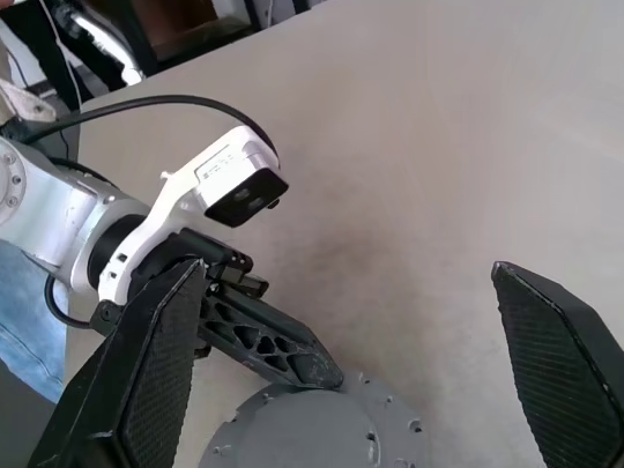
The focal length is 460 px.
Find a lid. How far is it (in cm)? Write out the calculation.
Pixel: (306, 440)
Endpoints: (218, 428), (421, 428)
Apparent size = 421 - 218 = 203 px
Actual size ≈ 8.1 cm
Distance = focal length * actual size / apparent size = 460 * 8.1 / 203 = 18.4 cm
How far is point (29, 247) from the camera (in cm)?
22.6
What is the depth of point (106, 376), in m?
0.07
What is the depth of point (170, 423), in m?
0.08
